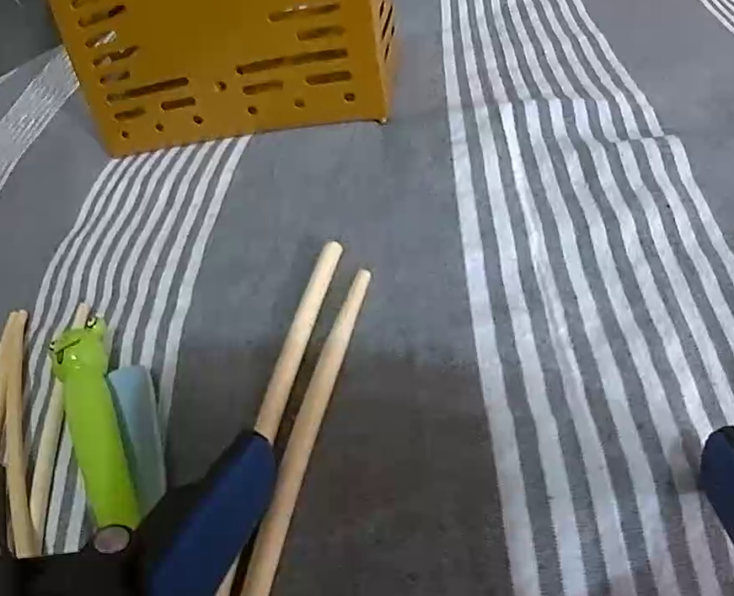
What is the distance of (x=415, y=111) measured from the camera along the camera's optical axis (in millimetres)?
213

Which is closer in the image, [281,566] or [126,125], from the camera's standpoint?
[281,566]

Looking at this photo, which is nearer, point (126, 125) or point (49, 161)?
point (126, 125)

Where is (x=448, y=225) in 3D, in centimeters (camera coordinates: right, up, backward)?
(2.6, 2.3, -16.4)

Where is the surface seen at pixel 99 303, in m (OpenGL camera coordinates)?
(-0.101, -0.003, -0.177)

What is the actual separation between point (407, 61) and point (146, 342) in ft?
0.601

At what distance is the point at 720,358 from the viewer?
11.6 centimetres

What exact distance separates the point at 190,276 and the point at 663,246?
15.7cm

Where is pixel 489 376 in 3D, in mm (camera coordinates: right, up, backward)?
(31, -20, -129)

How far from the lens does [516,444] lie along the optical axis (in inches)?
4.59

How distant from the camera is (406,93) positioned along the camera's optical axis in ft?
0.735

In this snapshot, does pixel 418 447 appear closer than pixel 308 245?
Yes

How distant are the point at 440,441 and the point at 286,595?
53 millimetres

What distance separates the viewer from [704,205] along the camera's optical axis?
0.482ft

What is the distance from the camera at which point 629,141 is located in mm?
172

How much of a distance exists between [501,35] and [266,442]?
0.777 feet

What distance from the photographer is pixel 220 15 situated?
18.4cm

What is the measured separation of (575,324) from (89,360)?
140 mm

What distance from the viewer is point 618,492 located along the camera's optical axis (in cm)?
10.3

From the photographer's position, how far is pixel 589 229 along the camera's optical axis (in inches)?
5.99

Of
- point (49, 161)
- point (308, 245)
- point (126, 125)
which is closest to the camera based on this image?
point (308, 245)

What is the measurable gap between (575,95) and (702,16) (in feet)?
0.496

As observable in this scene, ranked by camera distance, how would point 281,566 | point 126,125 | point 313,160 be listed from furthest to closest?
point 126,125, point 313,160, point 281,566
